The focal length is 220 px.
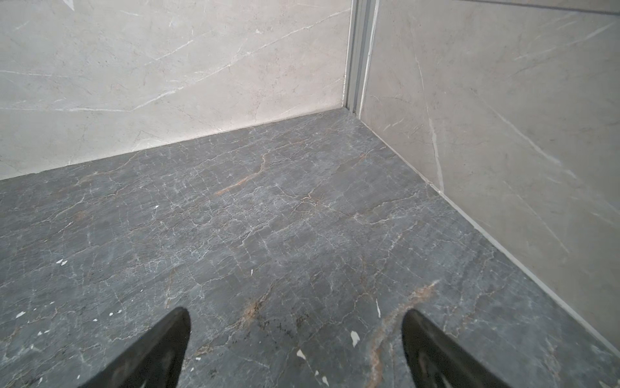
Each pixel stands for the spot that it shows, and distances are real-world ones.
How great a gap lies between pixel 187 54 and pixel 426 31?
38.0cm

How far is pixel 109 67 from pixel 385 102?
487 millimetres

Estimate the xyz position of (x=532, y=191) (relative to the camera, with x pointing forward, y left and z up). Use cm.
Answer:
(23.9, -26.1, 0.4)

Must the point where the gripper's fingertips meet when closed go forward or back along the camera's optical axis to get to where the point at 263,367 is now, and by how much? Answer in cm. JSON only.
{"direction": "forward", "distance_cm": 8.1}

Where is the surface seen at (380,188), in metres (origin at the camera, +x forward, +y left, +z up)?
(0.304, -0.118, 0.009)

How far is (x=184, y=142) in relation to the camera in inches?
16.38

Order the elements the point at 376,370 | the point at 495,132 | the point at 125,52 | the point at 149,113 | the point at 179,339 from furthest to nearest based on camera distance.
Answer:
the point at 149,113
the point at 125,52
the point at 495,132
the point at 376,370
the point at 179,339

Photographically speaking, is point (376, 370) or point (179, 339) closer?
point (179, 339)

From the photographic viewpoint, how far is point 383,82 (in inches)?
16.69

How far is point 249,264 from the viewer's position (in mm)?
238

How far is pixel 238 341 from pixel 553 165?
1.132 ft

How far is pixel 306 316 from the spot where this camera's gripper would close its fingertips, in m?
0.119

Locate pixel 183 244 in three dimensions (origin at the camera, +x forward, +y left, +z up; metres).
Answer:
(0.259, 0.134, -0.056)

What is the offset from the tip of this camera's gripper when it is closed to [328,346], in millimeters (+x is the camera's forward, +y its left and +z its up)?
(88, -29, -69)

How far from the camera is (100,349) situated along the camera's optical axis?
190 millimetres

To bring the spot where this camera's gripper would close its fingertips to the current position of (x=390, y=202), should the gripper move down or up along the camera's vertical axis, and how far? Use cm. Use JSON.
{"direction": "up", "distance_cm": 4.0}

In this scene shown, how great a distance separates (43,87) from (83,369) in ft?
1.315

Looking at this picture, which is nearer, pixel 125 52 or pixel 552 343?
pixel 552 343

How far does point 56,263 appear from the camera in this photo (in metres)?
0.252

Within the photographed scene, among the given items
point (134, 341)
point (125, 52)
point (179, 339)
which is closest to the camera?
point (179, 339)

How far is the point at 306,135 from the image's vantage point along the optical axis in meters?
0.410

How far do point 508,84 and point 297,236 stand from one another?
28.4 centimetres

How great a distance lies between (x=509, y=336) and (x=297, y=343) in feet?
0.580

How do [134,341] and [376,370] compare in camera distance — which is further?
[134,341]

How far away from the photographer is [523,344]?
0.177 meters

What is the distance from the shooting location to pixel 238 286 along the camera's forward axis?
22.2 cm

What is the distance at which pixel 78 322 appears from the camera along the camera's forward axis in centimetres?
20.6
